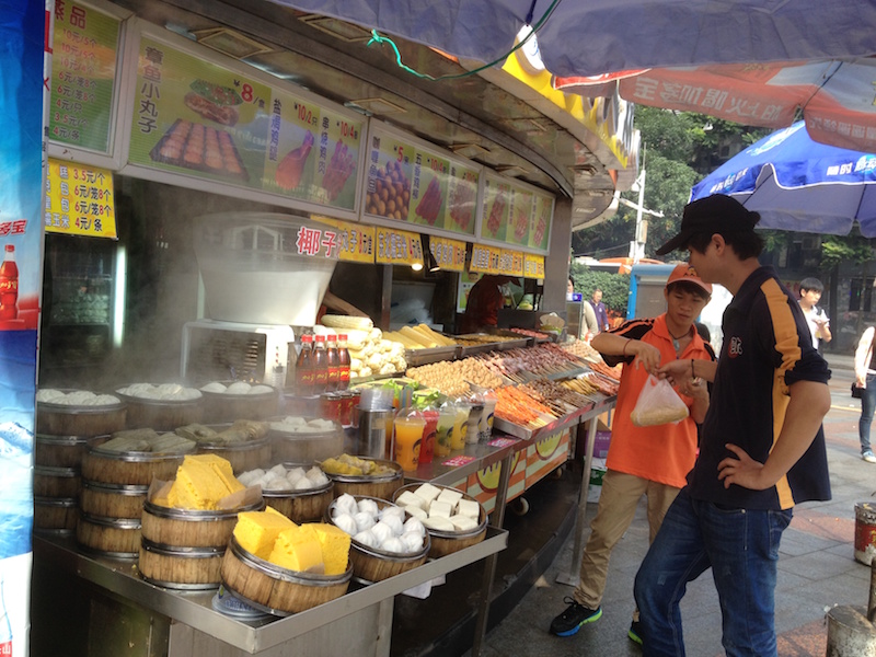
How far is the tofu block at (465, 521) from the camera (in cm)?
266.2
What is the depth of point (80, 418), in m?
2.666
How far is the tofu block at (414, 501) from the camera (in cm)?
280.7
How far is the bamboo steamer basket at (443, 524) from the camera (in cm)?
253.7
